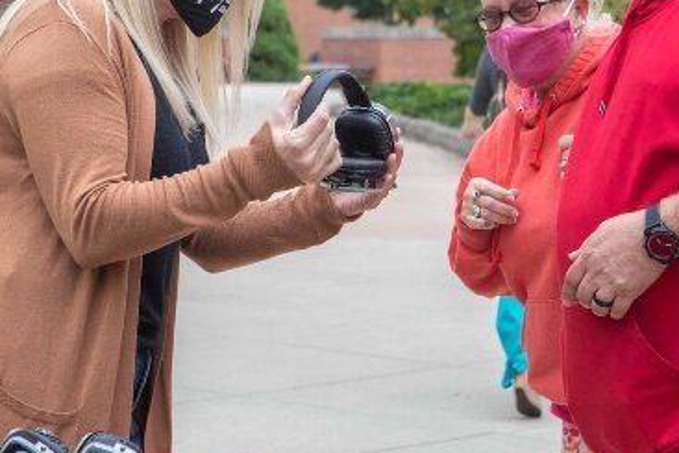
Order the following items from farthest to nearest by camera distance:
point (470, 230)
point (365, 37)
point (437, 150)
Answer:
point (365, 37), point (437, 150), point (470, 230)

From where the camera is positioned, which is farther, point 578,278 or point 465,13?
point 465,13

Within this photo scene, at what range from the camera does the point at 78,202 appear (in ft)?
10.2

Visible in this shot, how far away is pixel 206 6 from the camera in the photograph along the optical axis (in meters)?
3.47

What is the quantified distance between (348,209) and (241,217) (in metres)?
0.36

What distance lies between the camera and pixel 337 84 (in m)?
3.19

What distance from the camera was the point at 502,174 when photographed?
431cm

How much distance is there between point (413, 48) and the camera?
4950 centimetres

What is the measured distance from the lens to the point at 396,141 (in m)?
3.29

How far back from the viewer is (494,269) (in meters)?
4.28

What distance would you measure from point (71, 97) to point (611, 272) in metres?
0.96

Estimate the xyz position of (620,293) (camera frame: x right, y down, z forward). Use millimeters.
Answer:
(441, 104, 2931)

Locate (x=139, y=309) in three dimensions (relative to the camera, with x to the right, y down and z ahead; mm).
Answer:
(-367, 153, 3448)

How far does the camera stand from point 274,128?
3.09 m

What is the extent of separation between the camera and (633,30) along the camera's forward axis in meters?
3.14

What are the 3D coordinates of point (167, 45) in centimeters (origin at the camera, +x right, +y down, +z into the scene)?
(-33, -35, 357)

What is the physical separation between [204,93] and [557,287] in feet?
2.95

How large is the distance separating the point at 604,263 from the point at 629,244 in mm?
56

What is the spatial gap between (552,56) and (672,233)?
4.53 ft

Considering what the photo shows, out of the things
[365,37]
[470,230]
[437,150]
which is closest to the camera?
[470,230]

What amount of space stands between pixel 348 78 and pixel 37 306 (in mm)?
666

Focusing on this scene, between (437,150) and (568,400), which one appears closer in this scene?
(568,400)
